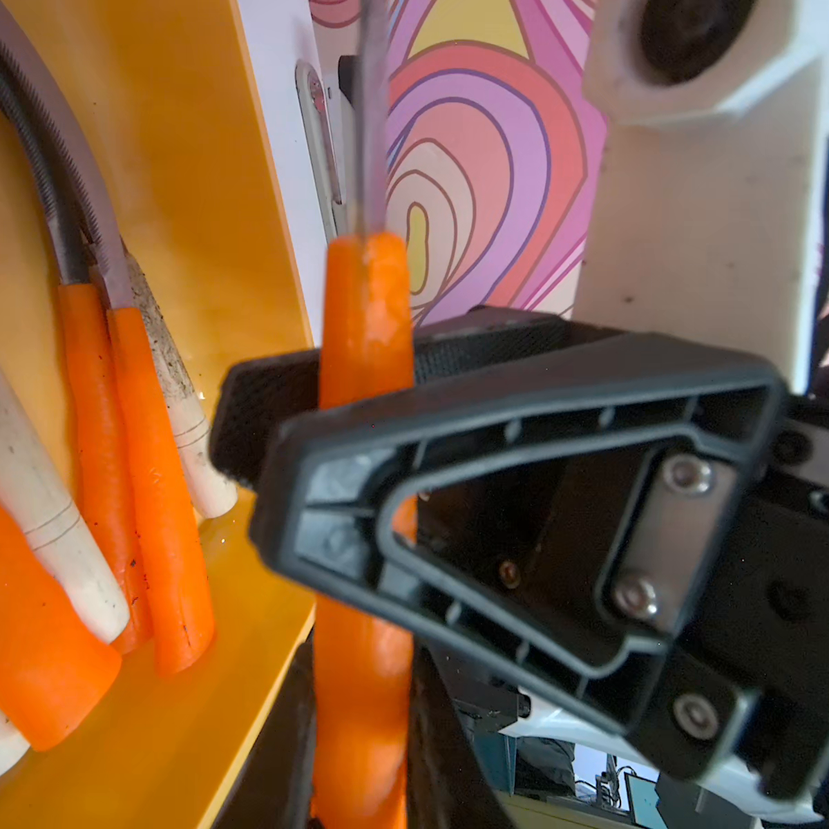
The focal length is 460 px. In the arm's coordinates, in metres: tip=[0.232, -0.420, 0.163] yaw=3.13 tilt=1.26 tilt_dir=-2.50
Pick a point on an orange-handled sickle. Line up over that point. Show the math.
Orange-handled sickle: pixel (0, 608)
Where the gripper would land: (353, 670)
Error right in the image ~ -0.001 m
Error up in the image ~ 0.002 m
Image right, in the arm's axes = (cos(yaw), sin(yaw)) = (cos(3.13), sin(3.13)) = (-1.000, 0.012)
Image up, in the arm's axes = (-sin(yaw), cos(yaw)) = (-0.012, -1.000)
Move = error right * image right + error up * image up = -0.001 * (-1.000, 0.012) + 0.002 * (-0.012, -1.000) = (0.001, -0.002) m
Target = tip + move = (0.232, -0.420) + (0.001, -0.002) = (0.233, -0.422) m
Distance to move = sqrt(0.001**2 + (-0.002)**2) = 0.002 m
Lined up to begin with (within 0.02 m)? 0.002 < 0.02, so yes
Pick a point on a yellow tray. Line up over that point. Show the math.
Yellow tray: pixel (152, 64)
Where the gripper would land: (353, 670)
Error right in the image ~ 0.041 m (measured parallel to the ground, though from here the point appears left of the landing spot)
Error up in the image ~ 0.208 m
Image right, in the arm's axes = (cos(yaw), sin(yaw)) = (cos(3.13), sin(3.13)) = (-1.000, 0.012)
Image up, in the arm's axes = (-sin(yaw), cos(yaw)) = (-0.012, -1.000)
Move = error right * image right + error up * image up = 0.041 * (-1.000, 0.012) + 0.208 * (-0.012, -1.000) = (-0.043, -0.208) m
Target = tip + move = (0.232, -0.420) + (-0.043, -0.208) = (0.189, -0.628) m
Distance to move = sqrt((-0.043)**2 + (-0.208)**2) = 0.212 m
Lined up to begin with (within 0.02 m)? 0.212 >= 0.02, so no
